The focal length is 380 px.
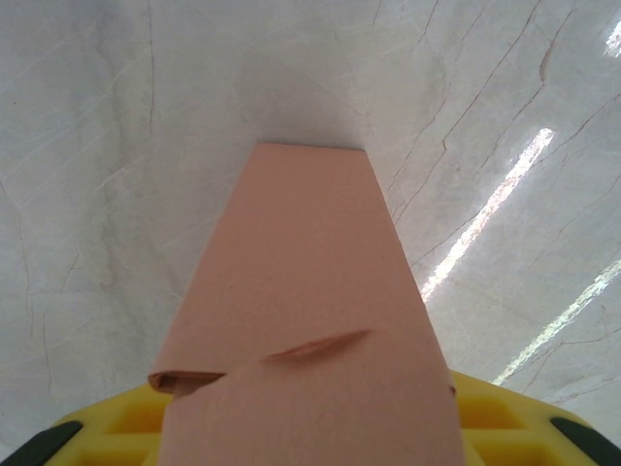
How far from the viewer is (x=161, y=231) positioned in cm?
15.9

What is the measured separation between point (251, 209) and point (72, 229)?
4.41 inches

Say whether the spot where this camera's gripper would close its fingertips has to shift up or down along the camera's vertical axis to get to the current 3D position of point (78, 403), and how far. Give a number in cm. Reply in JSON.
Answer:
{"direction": "down", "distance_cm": 6.4}

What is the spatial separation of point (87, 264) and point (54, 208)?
0.028 meters

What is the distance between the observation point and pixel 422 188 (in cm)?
14.1

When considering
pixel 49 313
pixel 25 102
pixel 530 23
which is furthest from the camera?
pixel 49 313

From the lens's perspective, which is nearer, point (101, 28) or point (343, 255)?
point (343, 255)

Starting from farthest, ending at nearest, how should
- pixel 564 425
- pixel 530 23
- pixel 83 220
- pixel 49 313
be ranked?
pixel 49 313
pixel 83 220
pixel 530 23
pixel 564 425

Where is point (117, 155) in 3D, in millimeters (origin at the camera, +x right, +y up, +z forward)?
(-72, 30, 144)

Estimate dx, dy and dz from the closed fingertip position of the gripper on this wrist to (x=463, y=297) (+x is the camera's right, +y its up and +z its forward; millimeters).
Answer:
(66, 8, 71)

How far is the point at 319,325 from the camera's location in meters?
0.061

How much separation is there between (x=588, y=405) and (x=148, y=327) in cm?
22.3

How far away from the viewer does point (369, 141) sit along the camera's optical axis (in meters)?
0.134

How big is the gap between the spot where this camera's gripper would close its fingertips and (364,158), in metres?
0.072

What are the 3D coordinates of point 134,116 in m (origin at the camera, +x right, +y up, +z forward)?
(-0.062, 0.043, 0.136)

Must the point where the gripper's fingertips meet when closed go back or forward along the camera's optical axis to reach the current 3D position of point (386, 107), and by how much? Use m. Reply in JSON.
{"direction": "forward", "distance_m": 0.036}

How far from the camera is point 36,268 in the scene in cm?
17.4

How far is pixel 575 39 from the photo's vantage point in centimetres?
11.5

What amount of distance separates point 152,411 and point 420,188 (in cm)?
11.2

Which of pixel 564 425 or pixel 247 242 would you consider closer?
pixel 564 425

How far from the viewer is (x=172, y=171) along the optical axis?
146mm

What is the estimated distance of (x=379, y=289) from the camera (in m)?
0.069

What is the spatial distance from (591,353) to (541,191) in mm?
91

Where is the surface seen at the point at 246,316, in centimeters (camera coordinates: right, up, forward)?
(-1.0, -1.3, 6.2)

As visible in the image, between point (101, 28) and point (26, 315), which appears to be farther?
point (26, 315)

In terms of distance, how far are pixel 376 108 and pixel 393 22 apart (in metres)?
0.026

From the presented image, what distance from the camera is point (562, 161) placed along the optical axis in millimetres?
133
